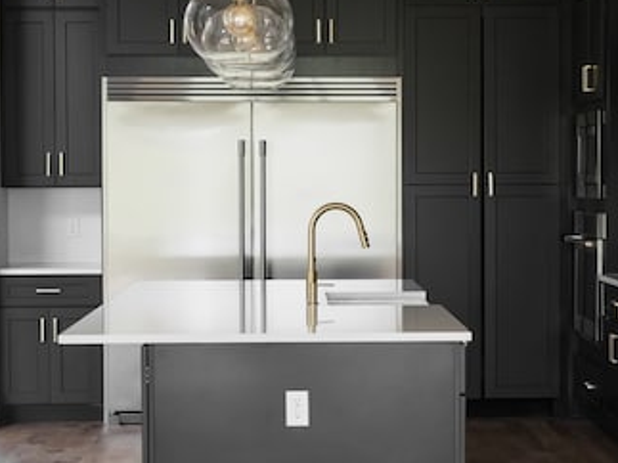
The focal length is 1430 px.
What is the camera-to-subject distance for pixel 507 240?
7.46 m

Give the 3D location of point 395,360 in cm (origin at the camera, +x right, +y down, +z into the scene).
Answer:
(26, 39, 434)

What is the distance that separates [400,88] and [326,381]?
3302 mm

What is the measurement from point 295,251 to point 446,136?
994 millimetres

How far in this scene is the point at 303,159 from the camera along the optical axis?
735 centimetres

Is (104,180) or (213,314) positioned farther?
(104,180)

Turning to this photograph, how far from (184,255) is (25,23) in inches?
59.7

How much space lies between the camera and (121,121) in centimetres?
735

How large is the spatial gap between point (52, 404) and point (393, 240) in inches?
78.2

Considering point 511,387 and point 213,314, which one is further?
point 511,387

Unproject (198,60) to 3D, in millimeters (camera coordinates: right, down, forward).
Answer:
(-572, -883, 7374)

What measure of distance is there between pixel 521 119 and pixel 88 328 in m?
3.72

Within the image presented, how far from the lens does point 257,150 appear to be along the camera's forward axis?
733 centimetres

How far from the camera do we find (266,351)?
4344mm

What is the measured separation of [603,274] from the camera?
6.71 meters

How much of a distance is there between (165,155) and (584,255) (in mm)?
2187

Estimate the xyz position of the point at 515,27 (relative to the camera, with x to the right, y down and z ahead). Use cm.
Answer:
(108, -107, 742)

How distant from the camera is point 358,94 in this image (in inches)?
290

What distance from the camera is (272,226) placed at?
7.36 m

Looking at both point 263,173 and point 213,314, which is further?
point 263,173

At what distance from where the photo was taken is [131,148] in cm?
736
